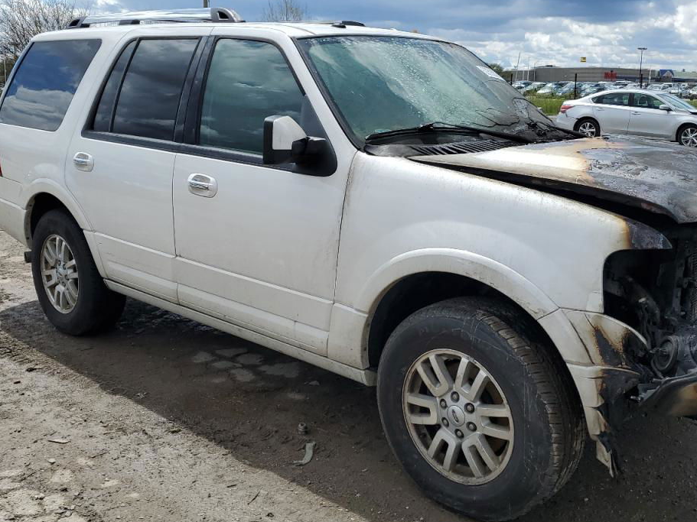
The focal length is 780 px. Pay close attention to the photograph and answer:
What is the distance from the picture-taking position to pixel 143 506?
11.1 ft

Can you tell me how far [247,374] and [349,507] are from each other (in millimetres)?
1609

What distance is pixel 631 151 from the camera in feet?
11.9

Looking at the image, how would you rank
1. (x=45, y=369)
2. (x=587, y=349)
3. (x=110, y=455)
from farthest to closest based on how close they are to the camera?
(x=45, y=369)
(x=110, y=455)
(x=587, y=349)

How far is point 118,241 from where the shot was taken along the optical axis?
4744 mm

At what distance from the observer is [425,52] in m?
4.34

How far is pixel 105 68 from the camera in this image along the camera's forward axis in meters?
4.93

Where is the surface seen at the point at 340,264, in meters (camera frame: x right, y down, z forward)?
(-0.03, 0.02, 3.50)

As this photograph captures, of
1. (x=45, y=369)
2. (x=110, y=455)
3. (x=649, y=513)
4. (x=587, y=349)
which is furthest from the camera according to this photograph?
(x=45, y=369)

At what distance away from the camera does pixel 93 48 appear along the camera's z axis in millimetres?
5104

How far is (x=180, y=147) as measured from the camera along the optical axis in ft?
14.1

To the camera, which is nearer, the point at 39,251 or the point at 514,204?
the point at 514,204

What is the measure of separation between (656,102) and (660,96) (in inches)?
7.9

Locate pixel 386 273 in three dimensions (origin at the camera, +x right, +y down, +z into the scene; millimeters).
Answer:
(163, 52, 3285)

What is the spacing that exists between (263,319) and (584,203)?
1777mm

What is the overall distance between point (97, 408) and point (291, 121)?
79.7 inches

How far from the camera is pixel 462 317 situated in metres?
3.05

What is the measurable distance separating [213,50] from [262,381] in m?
1.92

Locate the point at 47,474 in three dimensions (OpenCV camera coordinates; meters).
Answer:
(-1.38, 0.98, 3.67)

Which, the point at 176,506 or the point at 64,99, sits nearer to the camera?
the point at 176,506

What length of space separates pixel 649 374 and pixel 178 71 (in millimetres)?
3015

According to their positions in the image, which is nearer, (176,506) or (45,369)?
(176,506)

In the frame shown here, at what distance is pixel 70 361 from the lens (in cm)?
506
